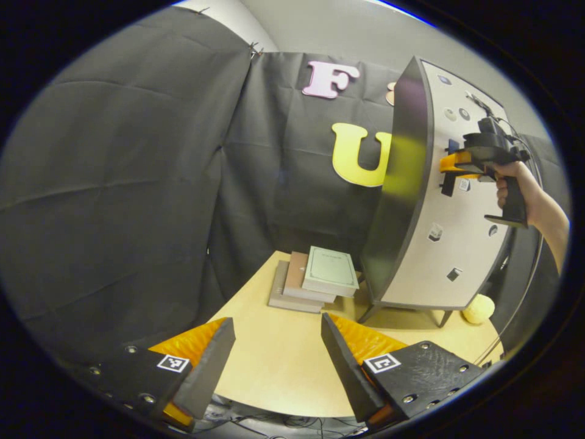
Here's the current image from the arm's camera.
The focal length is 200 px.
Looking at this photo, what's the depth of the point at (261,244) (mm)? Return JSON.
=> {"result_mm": 948}
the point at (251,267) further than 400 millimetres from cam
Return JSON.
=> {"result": true}
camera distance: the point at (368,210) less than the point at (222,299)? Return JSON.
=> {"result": true}
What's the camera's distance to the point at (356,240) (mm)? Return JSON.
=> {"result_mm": 889}
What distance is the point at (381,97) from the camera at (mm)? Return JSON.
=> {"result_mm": 790}
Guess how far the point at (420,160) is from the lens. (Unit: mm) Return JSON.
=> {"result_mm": 386}
